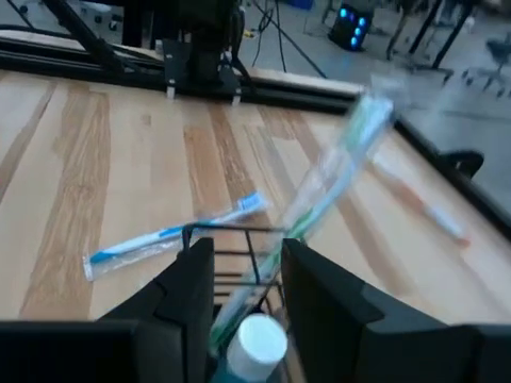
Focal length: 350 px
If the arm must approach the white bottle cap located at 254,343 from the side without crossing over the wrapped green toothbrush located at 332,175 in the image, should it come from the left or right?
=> left
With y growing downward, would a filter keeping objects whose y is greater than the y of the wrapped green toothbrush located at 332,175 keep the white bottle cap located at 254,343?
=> yes
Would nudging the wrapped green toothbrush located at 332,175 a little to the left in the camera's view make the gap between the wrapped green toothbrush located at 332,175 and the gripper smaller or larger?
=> smaller
